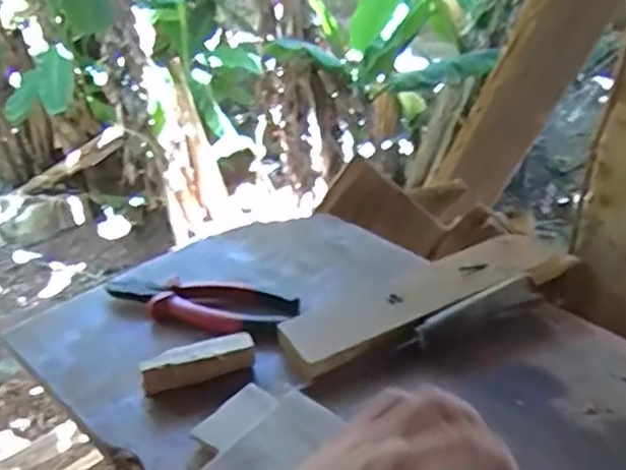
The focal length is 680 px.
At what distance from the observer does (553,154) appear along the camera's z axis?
122.8 cm

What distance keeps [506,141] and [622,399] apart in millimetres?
540

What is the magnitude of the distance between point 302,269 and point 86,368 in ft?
0.735

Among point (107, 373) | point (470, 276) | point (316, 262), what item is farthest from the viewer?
point (316, 262)

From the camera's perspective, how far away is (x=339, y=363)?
546 mm

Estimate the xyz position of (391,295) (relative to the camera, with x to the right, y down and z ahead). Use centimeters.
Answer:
(6.9, 5.3, 60.0)

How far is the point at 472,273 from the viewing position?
625 mm

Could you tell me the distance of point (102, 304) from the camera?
64.9cm

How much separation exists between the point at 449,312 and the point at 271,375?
6.24 inches

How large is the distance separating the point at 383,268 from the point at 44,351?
0.322m

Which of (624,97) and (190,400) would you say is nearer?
(190,400)

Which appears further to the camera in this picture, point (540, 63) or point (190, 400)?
point (540, 63)

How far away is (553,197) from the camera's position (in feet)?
4.249

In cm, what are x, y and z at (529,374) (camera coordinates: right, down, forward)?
(17.5, 11.3, 55.1)

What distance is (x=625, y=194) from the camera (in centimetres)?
77.2

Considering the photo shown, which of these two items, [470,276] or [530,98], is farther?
[530,98]

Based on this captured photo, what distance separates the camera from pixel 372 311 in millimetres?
588

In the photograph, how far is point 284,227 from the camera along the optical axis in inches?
28.98

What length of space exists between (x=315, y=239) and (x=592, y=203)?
33.9 centimetres

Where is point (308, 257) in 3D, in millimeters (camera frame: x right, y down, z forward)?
(-5, 24, 698)

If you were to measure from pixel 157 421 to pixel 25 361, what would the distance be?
149mm

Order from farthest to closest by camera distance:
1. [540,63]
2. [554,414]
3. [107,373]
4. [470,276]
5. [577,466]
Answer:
[540,63]
[470,276]
[107,373]
[554,414]
[577,466]

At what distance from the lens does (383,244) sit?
2.304 feet
